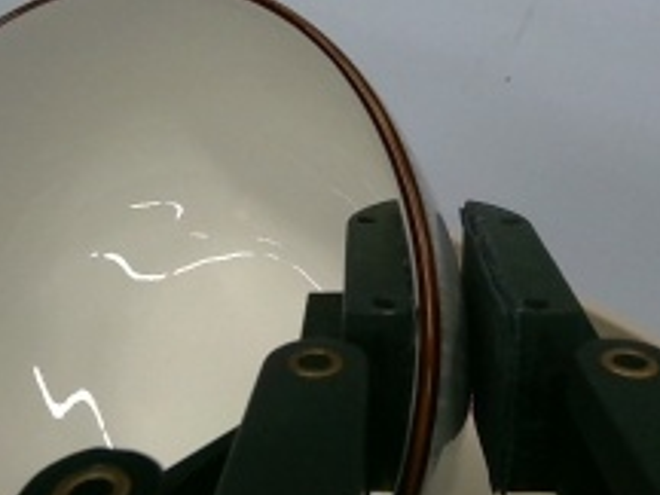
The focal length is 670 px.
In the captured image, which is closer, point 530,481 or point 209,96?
point 530,481

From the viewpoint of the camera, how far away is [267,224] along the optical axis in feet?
0.42

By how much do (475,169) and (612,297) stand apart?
0.07m

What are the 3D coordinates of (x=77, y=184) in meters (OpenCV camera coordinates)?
(-0.046, -0.012, 0.126)

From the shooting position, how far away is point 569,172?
22.2 cm

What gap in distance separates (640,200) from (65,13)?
0.584 ft

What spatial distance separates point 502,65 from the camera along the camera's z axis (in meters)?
0.25

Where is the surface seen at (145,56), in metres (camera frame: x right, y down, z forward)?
(-0.029, -0.030, 0.106)

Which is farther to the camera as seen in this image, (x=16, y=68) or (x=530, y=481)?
(x=16, y=68)

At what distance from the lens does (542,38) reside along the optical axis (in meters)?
0.25

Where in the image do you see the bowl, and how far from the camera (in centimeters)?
[80,279], 13.5 centimeters

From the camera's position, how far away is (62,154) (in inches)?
4.76

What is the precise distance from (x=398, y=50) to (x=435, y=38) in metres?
0.02

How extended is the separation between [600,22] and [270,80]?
0.643 feet

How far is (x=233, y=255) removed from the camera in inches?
5.30

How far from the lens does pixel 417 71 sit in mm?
261

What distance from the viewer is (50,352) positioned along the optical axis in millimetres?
135

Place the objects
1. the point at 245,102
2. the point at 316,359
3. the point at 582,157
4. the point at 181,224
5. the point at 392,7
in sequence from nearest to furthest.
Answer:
1. the point at 316,359
2. the point at 245,102
3. the point at 181,224
4. the point at 582,157
5. the point at 392,7
